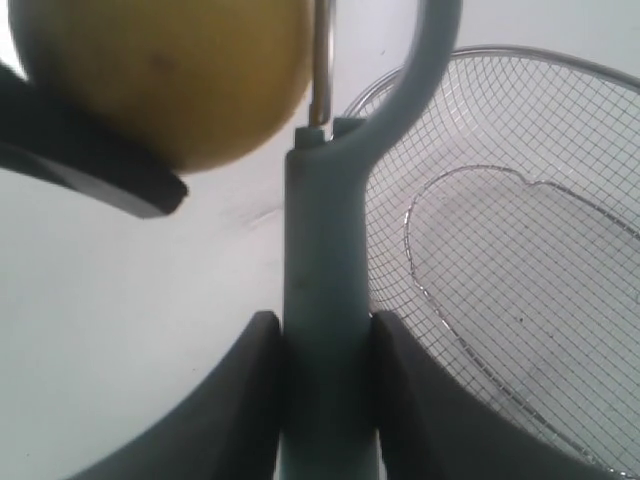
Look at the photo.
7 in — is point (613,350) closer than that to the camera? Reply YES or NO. NO
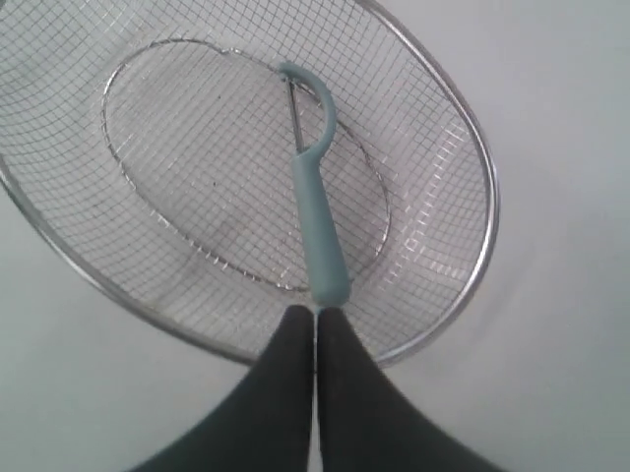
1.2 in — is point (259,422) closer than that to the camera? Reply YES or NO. NO
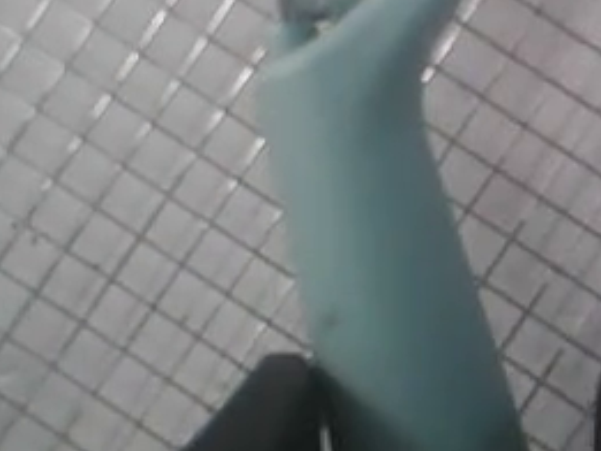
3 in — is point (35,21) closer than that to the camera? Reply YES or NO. NO
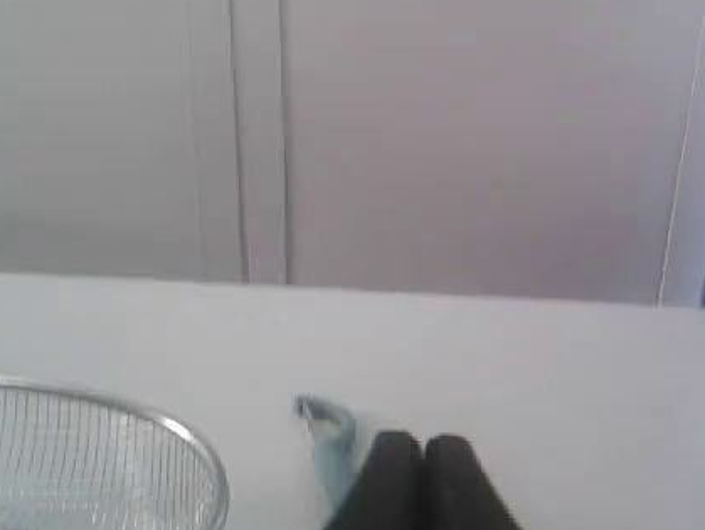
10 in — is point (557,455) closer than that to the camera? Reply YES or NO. NO
